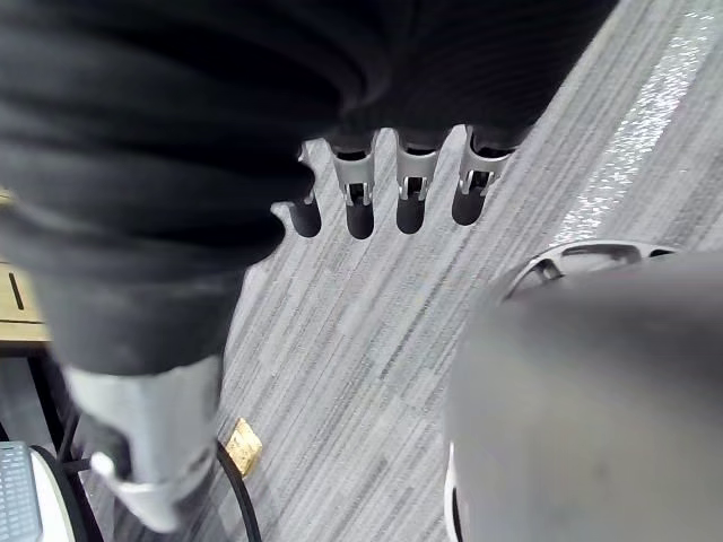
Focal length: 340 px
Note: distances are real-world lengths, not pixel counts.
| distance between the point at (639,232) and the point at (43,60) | 26.0in |
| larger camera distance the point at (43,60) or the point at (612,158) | the point at (612,158) |
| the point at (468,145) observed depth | 4.8in |
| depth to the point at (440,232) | 26.7in |
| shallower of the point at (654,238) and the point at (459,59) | the point at (459,59) |
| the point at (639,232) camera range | 19.9in |
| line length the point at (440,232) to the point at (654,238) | 12.8in |
